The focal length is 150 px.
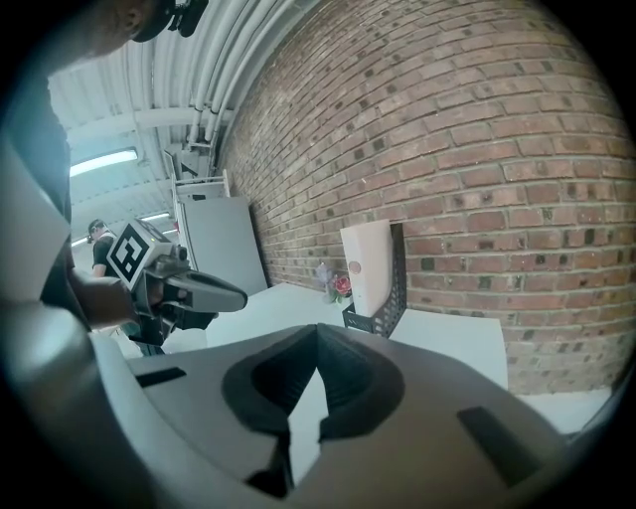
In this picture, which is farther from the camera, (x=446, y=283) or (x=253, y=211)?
(x=253, y=211)

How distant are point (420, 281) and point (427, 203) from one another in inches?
9.91

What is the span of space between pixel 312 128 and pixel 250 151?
0.764 m

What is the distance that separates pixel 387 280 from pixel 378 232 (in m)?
0.129

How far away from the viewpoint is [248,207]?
4.305ft

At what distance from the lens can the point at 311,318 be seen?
0.587 metres

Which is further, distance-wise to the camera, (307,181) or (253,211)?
(253,211)

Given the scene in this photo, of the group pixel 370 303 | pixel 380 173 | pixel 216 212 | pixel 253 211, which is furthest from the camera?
pixel 253 211

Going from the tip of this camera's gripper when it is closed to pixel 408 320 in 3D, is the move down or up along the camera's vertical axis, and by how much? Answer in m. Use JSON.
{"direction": "down", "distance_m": 0.170}

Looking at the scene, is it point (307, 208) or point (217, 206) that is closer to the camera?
point (307, 208)

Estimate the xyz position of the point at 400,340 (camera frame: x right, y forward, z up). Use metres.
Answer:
(0.233, 0.354, -0.248)

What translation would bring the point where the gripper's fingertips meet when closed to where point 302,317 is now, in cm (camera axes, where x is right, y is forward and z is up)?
(-5.9, 50.4, -22.7)

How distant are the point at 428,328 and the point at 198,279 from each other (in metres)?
0.566

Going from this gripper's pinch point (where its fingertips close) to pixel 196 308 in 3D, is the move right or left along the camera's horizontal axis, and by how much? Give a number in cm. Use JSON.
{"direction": "left", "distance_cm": 14.0}

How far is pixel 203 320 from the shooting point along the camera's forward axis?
174 mm

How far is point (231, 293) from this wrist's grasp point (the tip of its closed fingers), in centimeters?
12.6

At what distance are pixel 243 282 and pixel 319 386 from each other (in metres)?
1.015

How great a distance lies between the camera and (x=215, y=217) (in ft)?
3.160

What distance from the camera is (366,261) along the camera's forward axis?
11.88 inches

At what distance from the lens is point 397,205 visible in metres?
0.435

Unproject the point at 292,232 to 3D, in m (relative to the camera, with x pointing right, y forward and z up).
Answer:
(-0.153, 0.891, 0.122)

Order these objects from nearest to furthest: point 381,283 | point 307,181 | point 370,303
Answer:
point 370,303 → point 381,283 → point 307,181

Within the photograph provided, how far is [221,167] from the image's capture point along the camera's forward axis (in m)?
1.895

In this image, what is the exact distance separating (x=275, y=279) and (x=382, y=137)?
3.937ft

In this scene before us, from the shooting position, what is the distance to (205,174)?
1982 millimetres

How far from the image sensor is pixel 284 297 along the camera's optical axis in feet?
2.822

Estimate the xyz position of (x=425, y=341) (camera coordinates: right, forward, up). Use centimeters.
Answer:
(29.1, 31.8, -24.1)
